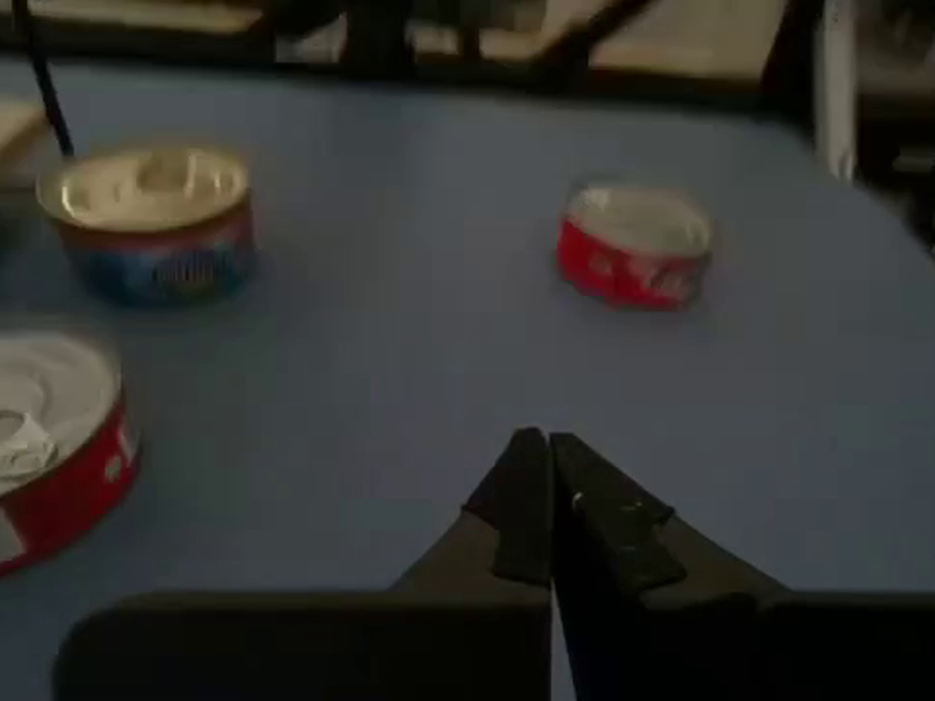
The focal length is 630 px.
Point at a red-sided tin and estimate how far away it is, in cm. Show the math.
Pixel: (635, 232)
Endpoints: (561, 233), (707, 257)
Span in the image = √((707 - 561)² + (257 - 233)²) = 148 px
Real span ≈ 7.3 cm
Distance = focal length · real span / span in the image = 630 · 7.3 / 148 = 31.1 cm
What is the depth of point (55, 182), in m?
0.27
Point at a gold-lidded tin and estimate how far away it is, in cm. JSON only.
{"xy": [147, 205], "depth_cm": 26.9}
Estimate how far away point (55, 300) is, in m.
0.27
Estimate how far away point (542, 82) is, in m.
0.54
